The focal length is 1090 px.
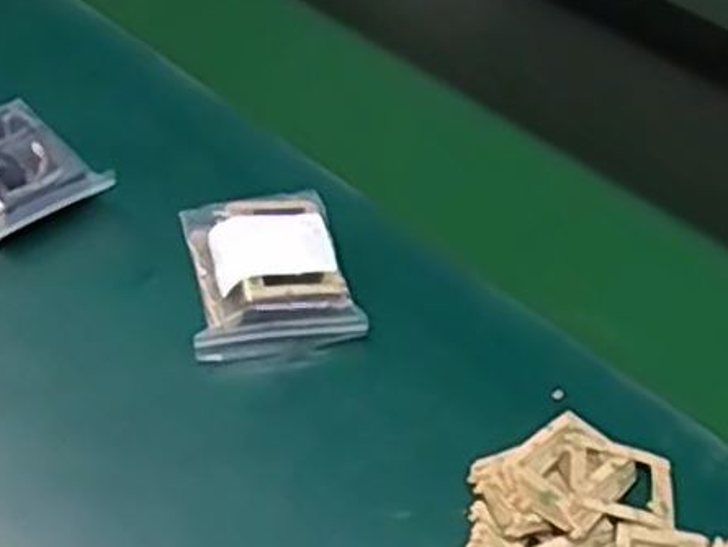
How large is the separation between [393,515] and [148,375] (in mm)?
154

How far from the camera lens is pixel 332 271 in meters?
0.58

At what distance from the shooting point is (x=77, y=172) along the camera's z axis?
62.0cm

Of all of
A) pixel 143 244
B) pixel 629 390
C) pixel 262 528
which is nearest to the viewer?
pixel 262 528

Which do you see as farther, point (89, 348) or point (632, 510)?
point (89, 348)

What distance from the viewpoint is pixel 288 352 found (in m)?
0.57

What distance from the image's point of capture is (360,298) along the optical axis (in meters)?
0.59

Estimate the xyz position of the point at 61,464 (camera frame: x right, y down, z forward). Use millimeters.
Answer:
(-147, 93, 521)

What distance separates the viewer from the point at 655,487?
1.695ft

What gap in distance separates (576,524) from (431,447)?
0.08m

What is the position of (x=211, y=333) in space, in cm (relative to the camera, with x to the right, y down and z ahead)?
(-7.9, 3.1, 55.9)

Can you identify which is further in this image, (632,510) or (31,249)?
(31,249)

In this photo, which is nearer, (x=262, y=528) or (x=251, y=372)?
(x=262, y=528)

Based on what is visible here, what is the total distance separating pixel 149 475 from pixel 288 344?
10.0cm

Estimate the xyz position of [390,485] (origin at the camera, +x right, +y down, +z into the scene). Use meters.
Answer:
(0.012, 0.101, 0.517)

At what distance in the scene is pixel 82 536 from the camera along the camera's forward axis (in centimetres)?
49.1

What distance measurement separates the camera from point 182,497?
1.682ft

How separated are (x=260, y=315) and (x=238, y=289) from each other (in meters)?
0.02

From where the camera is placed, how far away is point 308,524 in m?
0.50

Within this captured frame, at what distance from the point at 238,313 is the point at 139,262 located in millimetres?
85

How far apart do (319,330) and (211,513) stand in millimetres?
115

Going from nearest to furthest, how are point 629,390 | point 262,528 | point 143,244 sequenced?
point 262,528, point 629,390, point 143,244

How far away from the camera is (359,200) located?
2.128 ft
